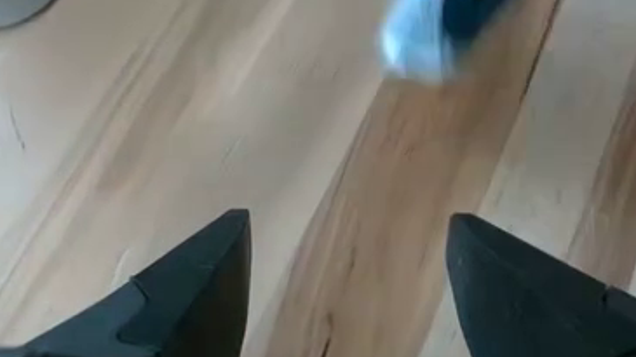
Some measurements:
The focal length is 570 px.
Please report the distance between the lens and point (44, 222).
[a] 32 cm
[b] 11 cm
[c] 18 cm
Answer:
[c]
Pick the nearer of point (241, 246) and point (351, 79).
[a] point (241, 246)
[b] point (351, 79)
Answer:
[a]
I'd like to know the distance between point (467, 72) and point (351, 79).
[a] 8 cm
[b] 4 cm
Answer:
[b]
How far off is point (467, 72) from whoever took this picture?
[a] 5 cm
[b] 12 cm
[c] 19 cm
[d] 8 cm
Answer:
[c]
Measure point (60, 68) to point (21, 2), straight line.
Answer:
3 cm
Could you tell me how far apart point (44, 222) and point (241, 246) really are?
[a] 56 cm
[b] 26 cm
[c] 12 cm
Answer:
[c]
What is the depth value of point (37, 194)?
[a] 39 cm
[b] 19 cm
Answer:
[b]
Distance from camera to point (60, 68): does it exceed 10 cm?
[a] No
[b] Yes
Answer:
[b]
